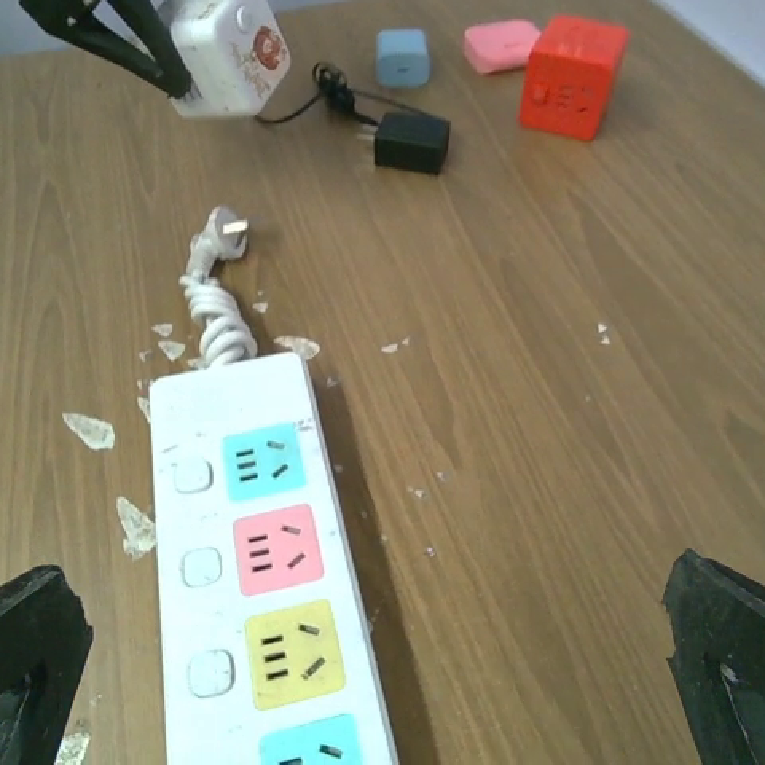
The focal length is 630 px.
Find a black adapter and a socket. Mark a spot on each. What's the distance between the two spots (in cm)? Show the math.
Black adapter: at (410, 139), depth ≈ 43.2 cm
Socket: at (294, 644), depth ≈ 23.5 cm
Gap across the image ≈ 27.4 cm
Depth gap = 43.2 − 23.5 = 19.7 cm
Straight-line distance = √(gap across the image² + depth gap²) = √(27.4² + 19.7²) = 33.7 cm
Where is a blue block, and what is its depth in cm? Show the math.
Pixel: (404, 56)
Opposite edges: (376, 58), (429, 58)
Apparent span = 429 − 376 = 53 px
True span ≈ 4.2 cm
Distance = focal length × true span ÷ apparent span = 630 × 4.2 ÷ 53 = 49.9 cm
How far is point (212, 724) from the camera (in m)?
0.219
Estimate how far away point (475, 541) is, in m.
0.289
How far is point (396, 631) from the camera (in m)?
0.266
